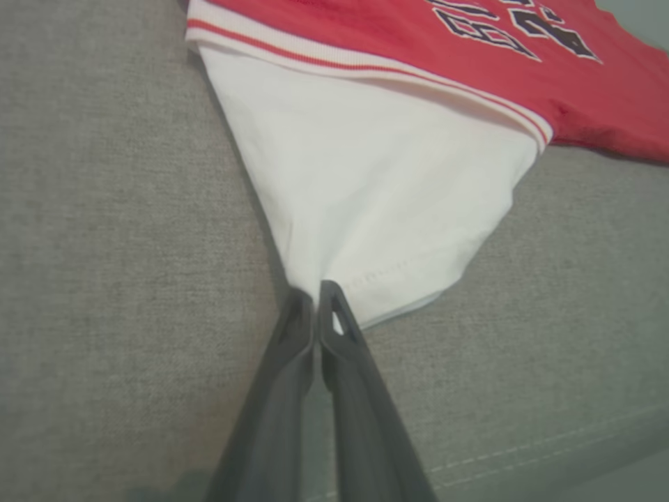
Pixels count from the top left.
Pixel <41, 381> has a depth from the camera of 0.074m.
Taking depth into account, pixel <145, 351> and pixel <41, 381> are 0.023m apart.
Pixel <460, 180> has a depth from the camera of 0.129m.
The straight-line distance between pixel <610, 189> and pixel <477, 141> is 0.095m.
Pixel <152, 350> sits 0.085m from the camera.
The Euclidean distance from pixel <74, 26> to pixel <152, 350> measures 0.118m.
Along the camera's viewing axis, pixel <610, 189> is 0.178m out.
